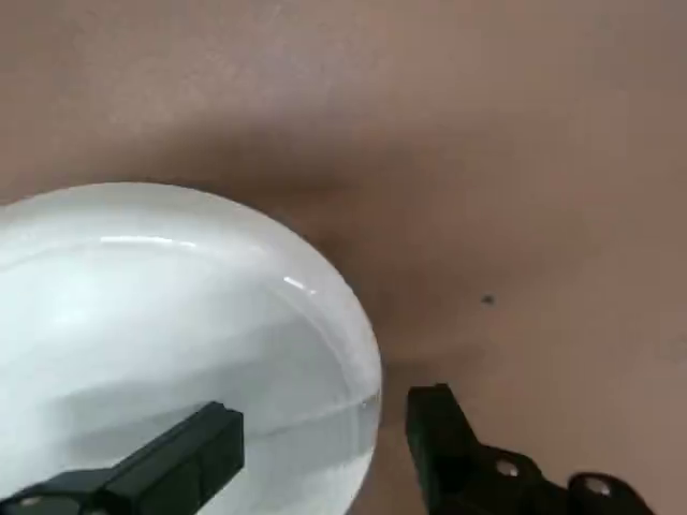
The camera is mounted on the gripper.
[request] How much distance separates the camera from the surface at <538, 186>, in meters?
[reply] Close to 0.167 m.
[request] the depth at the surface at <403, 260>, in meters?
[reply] Its depth is about 0.167 m.
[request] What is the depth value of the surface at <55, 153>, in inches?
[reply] Somewhere near 5.4 in.
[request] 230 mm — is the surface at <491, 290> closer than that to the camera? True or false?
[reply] true
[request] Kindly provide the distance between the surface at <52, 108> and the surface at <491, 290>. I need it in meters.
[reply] About 0.174 m.
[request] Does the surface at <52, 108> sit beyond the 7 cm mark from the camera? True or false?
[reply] true
